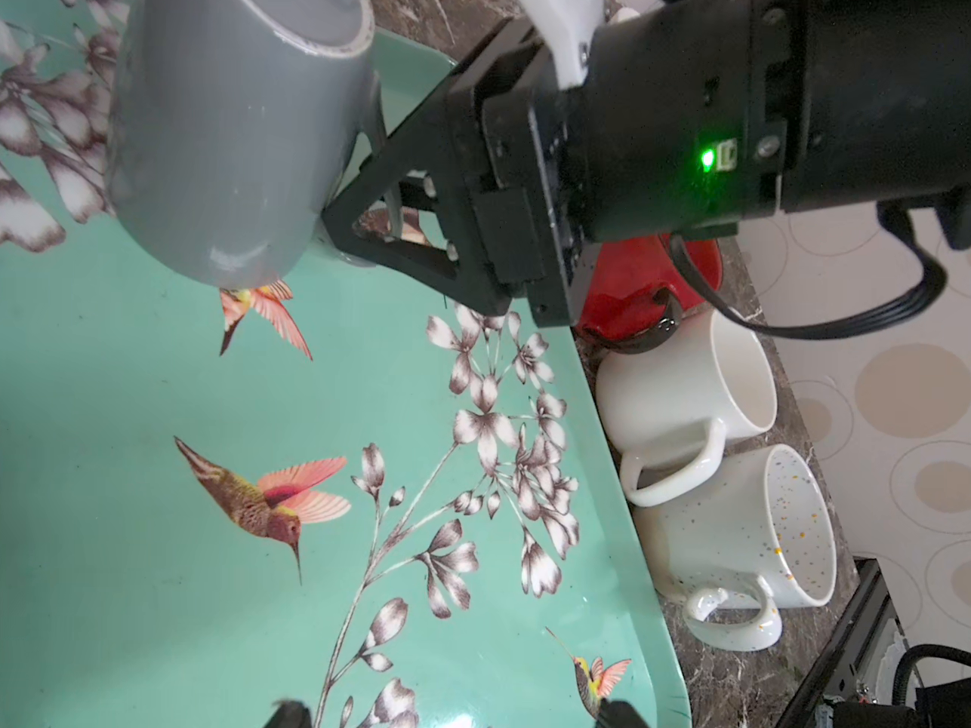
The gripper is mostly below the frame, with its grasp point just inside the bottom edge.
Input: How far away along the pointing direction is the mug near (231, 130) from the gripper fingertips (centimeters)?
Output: approx. 11.8cm
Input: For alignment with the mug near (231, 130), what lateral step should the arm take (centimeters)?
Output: 6.9cm left
